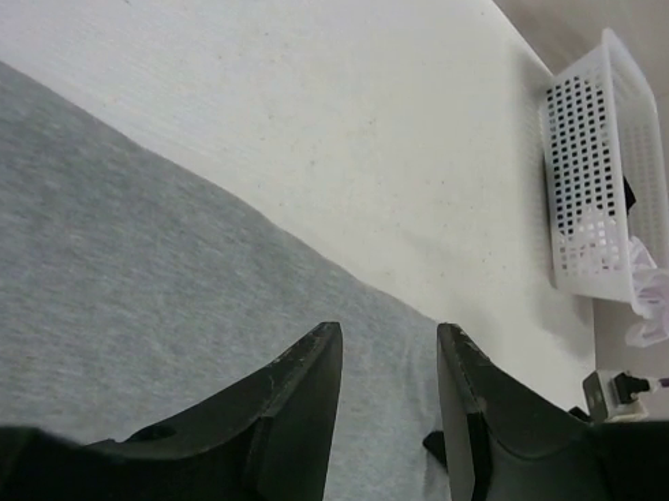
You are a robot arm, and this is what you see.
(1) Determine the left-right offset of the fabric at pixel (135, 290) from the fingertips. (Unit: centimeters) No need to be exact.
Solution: Estimate: 12 centimeters to the left.
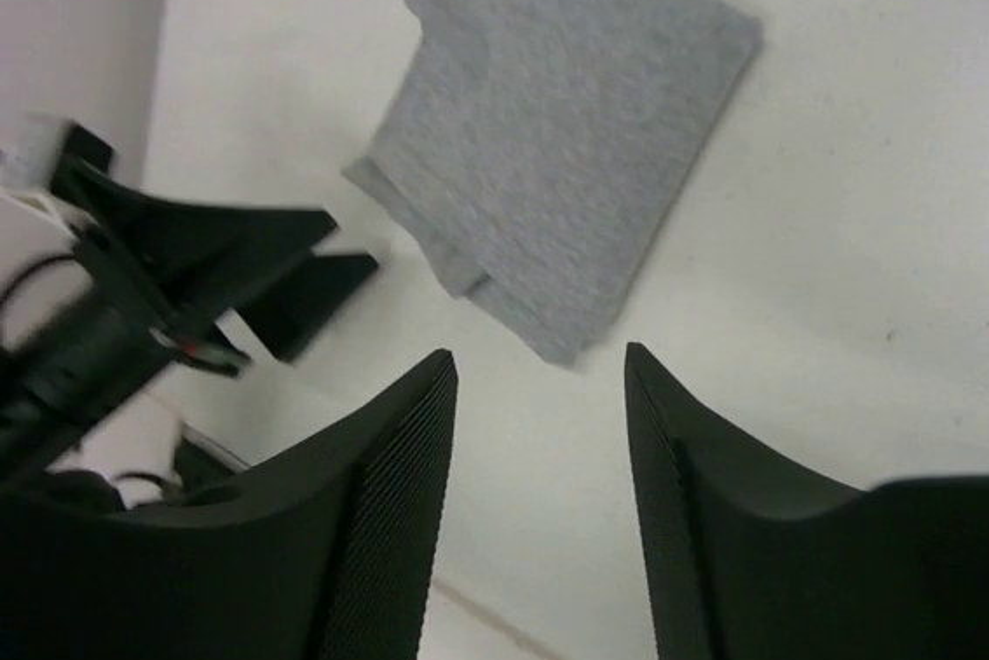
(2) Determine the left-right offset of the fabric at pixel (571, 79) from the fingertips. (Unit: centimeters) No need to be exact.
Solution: Estimate: 1 centimeter to the right.
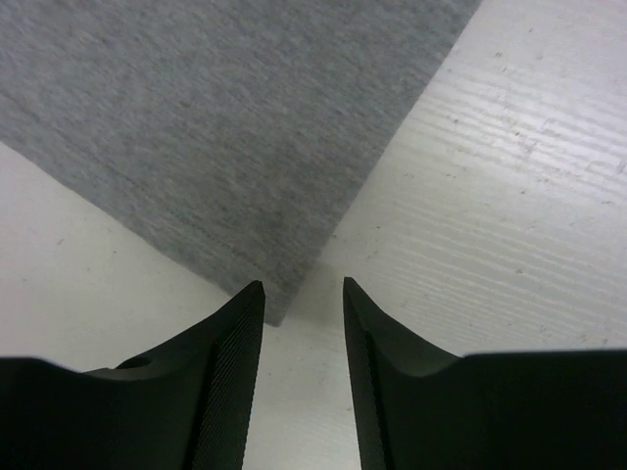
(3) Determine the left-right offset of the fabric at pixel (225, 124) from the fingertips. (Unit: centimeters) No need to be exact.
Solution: Estimate: 3 centimeters to the left.
